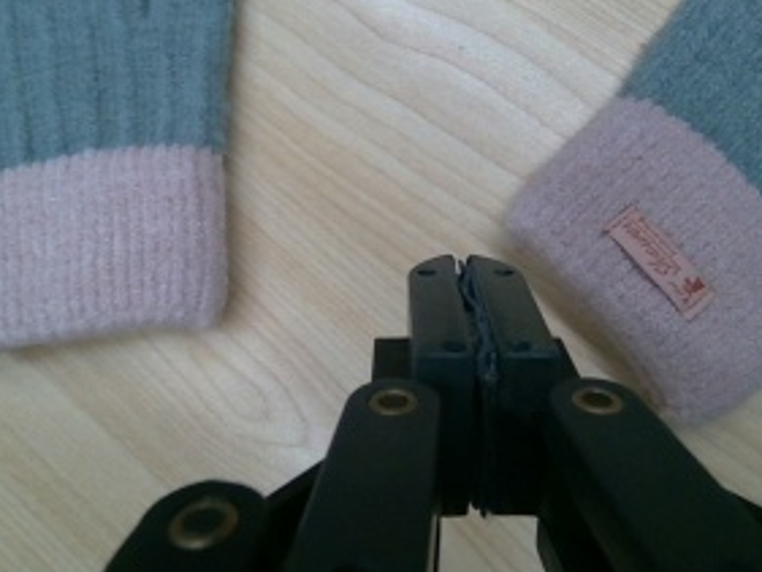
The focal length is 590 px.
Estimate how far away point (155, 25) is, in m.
0.181
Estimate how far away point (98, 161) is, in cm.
17.4
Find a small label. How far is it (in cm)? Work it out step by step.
Position in the image: (660, 261)
Endpoints: (619, 215), (703, 307)
Span in the image = √((703 - 619)² + (307 - 215)²) = 125 px
Physical span ≈ 3.1 cm
Distance from the camera = focal length · physical span / span in the image = 590 · 3.1 / 125 = 14.6 cm
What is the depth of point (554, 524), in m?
0.070
